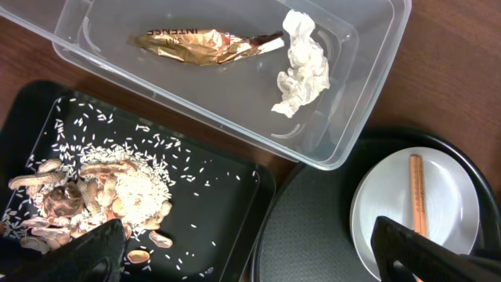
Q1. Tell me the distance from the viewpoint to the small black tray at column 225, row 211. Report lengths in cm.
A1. 31.1 centimeters.

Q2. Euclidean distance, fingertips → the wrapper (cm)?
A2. 23.5 centimeters.

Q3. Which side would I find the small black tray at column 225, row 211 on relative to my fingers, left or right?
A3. Left.

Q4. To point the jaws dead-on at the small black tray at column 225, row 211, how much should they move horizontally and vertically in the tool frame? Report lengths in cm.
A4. Left by 3.1 centimeters, then down by 14.2 centimeters.

